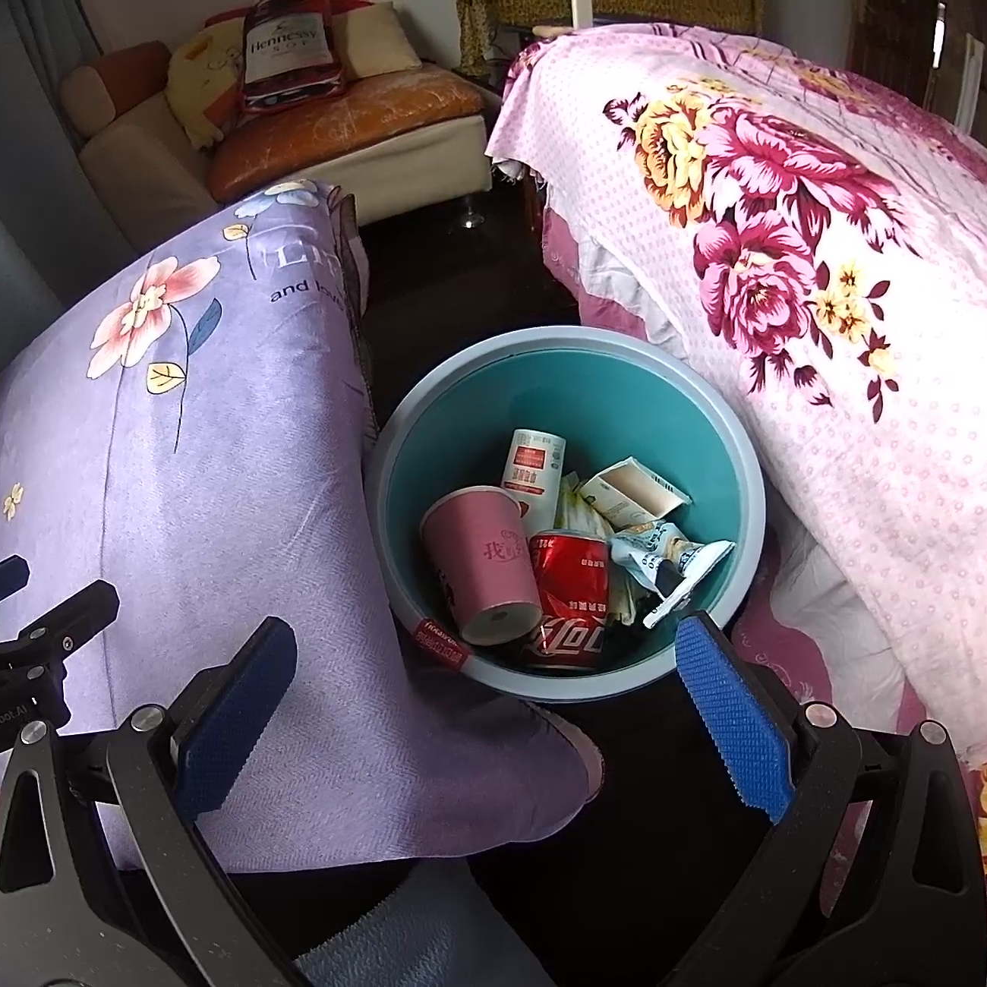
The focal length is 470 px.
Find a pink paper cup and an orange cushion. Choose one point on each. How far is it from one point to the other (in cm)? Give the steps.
Pink paper cup: at (483, 562), depth ≈ 28.1 cm
Orange cushion: at (350, 114), depth ≈ 75.8 cm
Gap across the image ≈ 93.1 cm
Depth gap = 75.8 - 28.1 = 47.7 cm
Total distance = √(gap across the image² + depth gap²) = √(93.1² + 47.7²) = 104.6 cm
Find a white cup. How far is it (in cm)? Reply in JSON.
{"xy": [531, 463], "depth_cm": 35.8}
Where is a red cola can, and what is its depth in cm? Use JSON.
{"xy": [568, 599], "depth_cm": 30.2}
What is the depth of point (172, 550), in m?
0.207
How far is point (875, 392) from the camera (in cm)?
20.5
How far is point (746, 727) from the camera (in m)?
0.068
